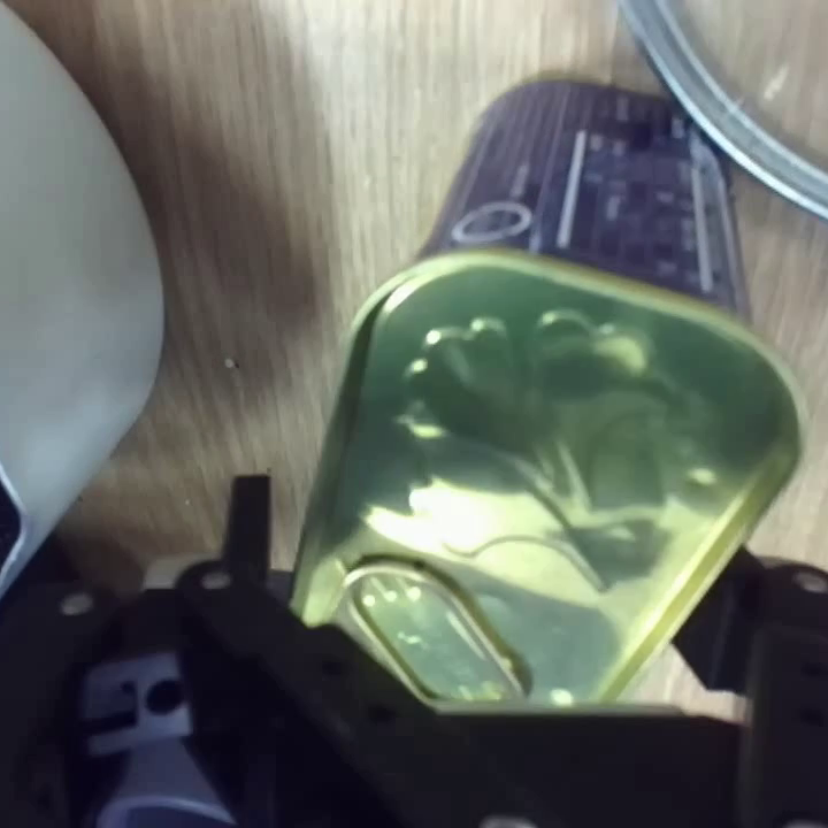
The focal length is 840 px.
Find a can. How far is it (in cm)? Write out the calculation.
Location: (557, 464)
Opposite edges: (375, 294), (752, 527)
Apparent size = √((752 - 375)² + (527 - 294)²) = 443 px
True size ≈ 6.1 cm
Depth = focal length × true size / apparent size = 840 × 6.1 / 443 = 11.6 cm
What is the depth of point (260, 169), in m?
0.191
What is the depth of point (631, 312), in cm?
10.7
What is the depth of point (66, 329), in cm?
17.3
